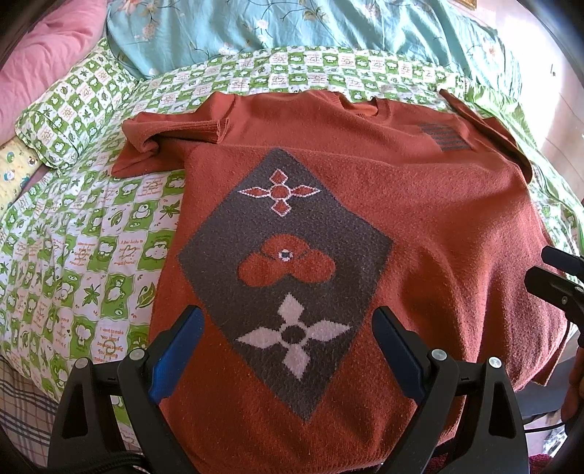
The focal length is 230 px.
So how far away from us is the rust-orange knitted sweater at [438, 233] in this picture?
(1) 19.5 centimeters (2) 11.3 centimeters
1
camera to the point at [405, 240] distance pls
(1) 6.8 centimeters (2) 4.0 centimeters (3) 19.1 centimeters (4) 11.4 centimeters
3
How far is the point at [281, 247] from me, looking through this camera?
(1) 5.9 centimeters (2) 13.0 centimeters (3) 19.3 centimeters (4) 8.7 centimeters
3
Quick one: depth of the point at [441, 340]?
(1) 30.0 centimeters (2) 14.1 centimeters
2
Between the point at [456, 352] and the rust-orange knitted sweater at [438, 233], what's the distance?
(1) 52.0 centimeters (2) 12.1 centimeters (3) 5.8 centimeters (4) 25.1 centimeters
2
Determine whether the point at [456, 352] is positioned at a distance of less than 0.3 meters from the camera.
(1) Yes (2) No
1
